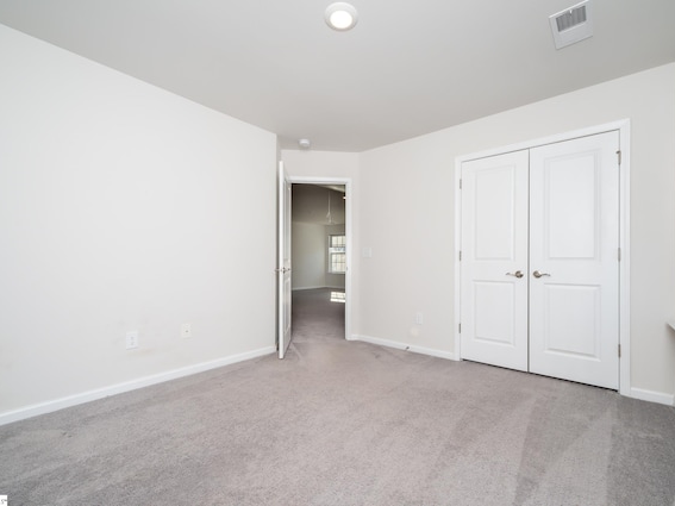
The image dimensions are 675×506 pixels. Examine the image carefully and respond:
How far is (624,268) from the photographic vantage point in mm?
2425

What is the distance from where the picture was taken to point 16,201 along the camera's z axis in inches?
88.2

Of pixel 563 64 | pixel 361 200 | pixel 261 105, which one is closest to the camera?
pixel 563 64

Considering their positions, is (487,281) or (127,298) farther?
(487,281)

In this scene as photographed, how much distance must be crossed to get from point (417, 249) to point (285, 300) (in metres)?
1.61

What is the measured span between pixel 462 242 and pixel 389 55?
1933 mm

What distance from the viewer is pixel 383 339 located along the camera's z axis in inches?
160

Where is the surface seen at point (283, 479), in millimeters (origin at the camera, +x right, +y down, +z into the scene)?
(-249, 1073, 1587)

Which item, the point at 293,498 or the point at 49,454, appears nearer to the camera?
the point at 293,498

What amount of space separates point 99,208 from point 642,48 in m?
3.97

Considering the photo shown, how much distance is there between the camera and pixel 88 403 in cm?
249

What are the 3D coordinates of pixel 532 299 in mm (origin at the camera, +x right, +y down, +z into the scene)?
(1783, 422, 2918)

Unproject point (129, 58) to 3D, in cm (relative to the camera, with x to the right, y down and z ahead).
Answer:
(-149, -140, 247)

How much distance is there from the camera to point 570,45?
2.11 metres

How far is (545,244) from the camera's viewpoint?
9.32 ft

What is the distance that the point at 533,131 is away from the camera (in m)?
2.91

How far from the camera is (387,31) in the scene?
2054 mm

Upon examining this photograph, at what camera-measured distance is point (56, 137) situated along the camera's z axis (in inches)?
94.2

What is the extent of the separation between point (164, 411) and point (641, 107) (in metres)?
4.10

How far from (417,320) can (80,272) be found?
3.12 metres

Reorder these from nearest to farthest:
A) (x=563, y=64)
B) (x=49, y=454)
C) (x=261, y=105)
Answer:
(x=49, y=454)
(x=563, y=64)
(x=261, y=105)

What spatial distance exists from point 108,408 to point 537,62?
3.90m

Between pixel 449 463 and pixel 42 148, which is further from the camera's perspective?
pixel 42 148
